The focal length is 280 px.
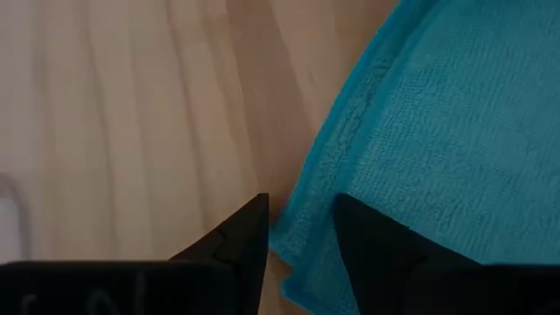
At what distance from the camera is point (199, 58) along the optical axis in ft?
0.361

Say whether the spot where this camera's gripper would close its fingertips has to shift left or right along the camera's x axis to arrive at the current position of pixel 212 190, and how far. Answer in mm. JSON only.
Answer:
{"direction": "left", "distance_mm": 35}

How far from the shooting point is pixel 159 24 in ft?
0.372

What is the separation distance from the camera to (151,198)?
0.101m

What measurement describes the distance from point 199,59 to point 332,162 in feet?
0.212

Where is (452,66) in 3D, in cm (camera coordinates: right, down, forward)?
(6.4, -3.6, 10.6)

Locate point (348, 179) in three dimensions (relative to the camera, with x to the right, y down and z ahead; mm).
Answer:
(24, 7, 101)

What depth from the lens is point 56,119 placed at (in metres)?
0.107

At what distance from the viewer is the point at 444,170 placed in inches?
3.84

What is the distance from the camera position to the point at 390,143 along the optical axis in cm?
10.1

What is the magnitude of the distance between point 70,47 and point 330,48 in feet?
0.340

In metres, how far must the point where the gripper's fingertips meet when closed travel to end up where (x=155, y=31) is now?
0.094

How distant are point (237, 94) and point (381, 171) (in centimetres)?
6.0

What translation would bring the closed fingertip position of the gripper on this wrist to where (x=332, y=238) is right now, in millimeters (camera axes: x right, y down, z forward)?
(8, 8, -10)

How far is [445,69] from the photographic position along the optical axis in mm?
106

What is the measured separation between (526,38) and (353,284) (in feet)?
0.364

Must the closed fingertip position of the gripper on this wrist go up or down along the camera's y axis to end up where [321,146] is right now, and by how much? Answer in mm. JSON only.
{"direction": "up", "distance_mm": 24}

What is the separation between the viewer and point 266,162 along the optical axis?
10.3 cm

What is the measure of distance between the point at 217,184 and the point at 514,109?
0.112 metres

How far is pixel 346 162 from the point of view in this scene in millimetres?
102

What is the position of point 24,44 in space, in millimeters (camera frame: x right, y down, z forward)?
(-104, -47, 113)

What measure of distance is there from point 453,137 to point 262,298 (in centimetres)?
8.7
